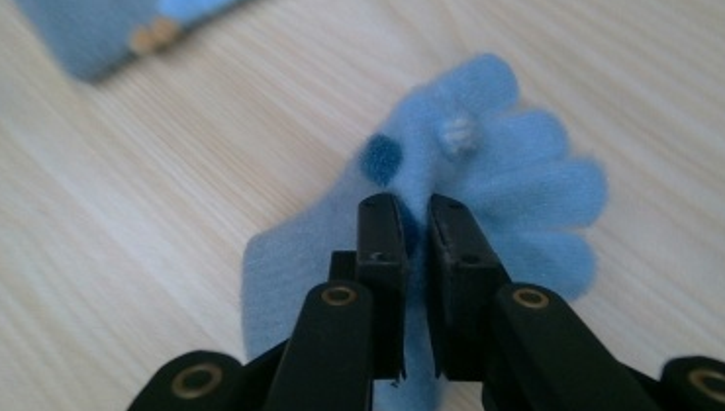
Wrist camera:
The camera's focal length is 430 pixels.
Which is the far one, pixel (469, 110) or pixel (720, 106)?
a: pixel (720, 106) b: pixel (469, 110)
a: pixel (720, 106)
Quick check: how far is pixel (91, 239) from pixel (720, 106)?
a: 11 cm b: 25 cm
b: 25 cm
depth from camera for pixel (294, 40)
a: 35 cm b: 9 cm c: 17 cm
c: 17 cm
At what distance from the camera does pixel (91, 239) appear?
a: 6 cm b: 4 cm c: 10 cm d: 16 cm
d: 16 cm
how far away is pixel (492, 122) from the camera in this shot
a: 10 cm b: 7 cm c: 4 cm d: 17 cm
a: 10 cm
So how far is pixel (492, 122) from pixel (222, 329)?
a: 7 cm b: 12 cm
b: 12 cm
For this photo, is pixel (432, 100) or pixel (222, 329) closer to the camera?
a: pixel (432, 100) b: pixel (222, 329)
a: pixel (432, 100)
